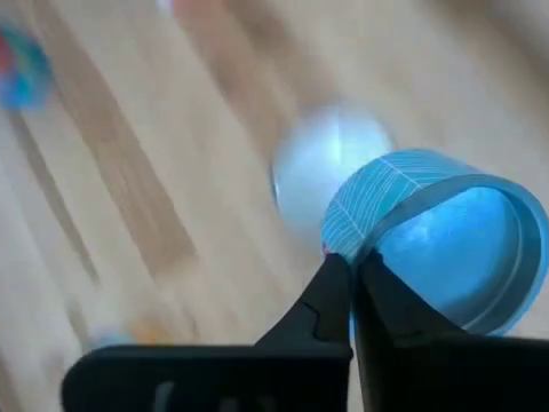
How do the small flat can at pixel (446,247) and the spot at pixel (77,291) compare, which is closer to the camera?
The small flat can at pixel (446,247)
Is it the spot at pixel (64,299) or the spot at pixel (525,148) that's farther from the camera?
The spot at pixel (64,299)
Let me know the depth of the spot at pixel (305,277). Use inches.
Approx. 11.4 inches
